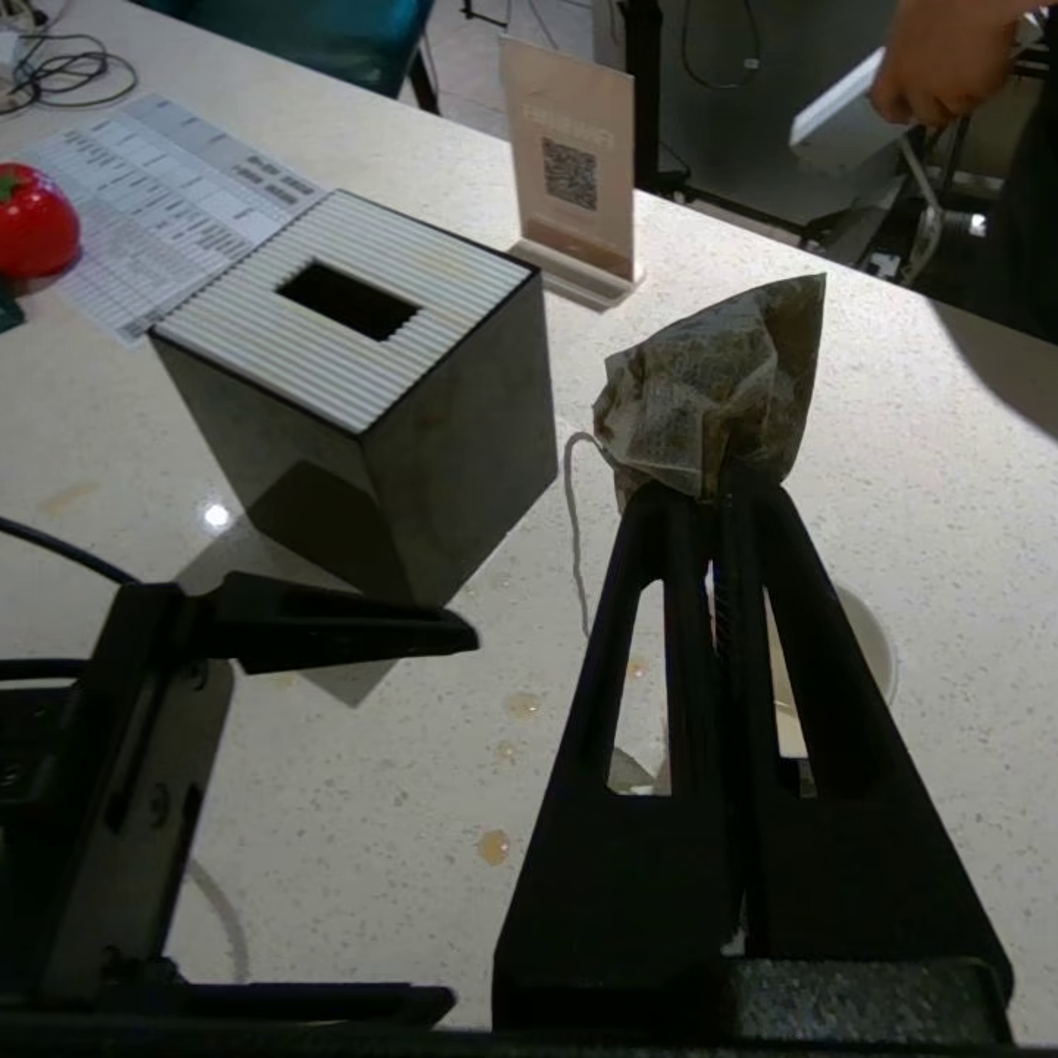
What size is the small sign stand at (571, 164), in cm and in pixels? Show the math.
Actual size ≈ 16.4 cm
Endpoints: (566, 56), (578, 301)
Size in pixels = sqrt((578 - 566)^2 + (301 - 56)^2) = 245 px
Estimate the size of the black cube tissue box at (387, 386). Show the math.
Actual size ≈ 19.3 cm
Endpoints: (275, 236), (501, 538)
Size in pixels = sqrt((501 - 275)^2 + (538 - 236)^2) = 377 px
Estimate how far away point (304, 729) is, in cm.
48.1
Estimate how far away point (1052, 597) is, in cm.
50.9
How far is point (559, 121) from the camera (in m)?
0.590
